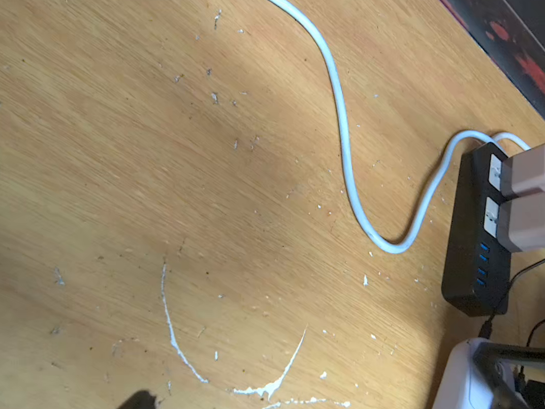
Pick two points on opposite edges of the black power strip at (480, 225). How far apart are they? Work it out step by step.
Physical size ≈ 16.1 cm
Edges: (473, 315), (487, 143)
Apparent size = sqrt((487 - 473)^2 + (315 - 143)^2) = 173 px
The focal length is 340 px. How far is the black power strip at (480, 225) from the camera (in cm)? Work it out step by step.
Distance from the camera = focal length * physical size / apparent size = 340 * 16.1 / 173 = 31.6 cm
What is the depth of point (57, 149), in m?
0.181
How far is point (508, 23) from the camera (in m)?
0.427
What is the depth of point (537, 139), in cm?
46.1
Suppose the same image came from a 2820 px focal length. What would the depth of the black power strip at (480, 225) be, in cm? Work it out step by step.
Distance from the camera = focal length * physical size / apparent size = 2820 * 16.1 / 173 = 262.4 cm
